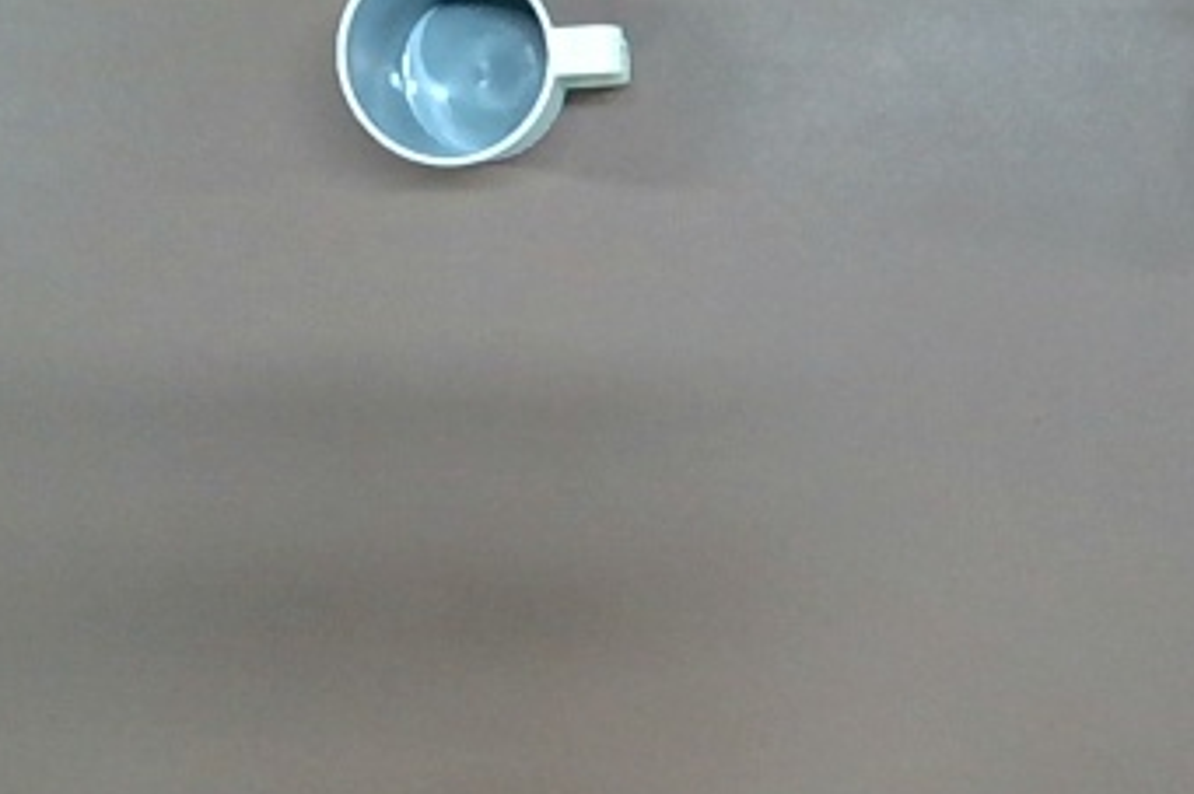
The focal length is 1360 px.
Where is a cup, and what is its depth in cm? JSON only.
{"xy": [460, 71], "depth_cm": 60.3}
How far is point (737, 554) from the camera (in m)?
0.646
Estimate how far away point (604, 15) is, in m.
0.599
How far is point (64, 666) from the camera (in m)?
0.669
